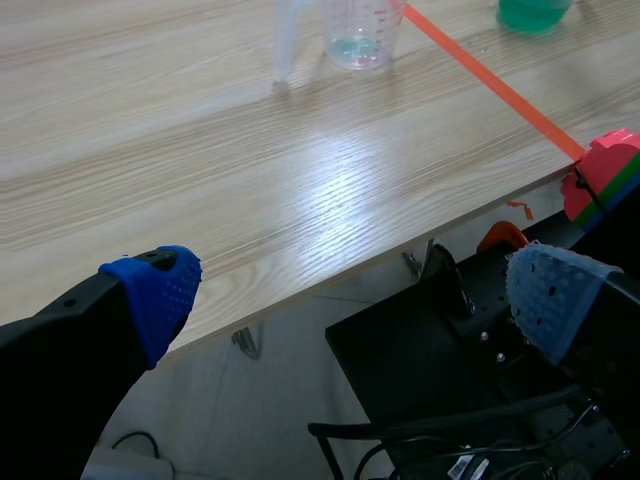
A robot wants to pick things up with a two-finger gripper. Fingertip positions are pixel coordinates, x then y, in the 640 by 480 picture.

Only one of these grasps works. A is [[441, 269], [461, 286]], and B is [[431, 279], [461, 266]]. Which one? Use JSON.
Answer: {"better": "B", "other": "too_narrow"}

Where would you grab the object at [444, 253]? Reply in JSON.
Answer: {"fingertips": [[440, 284], [462, 271]]}

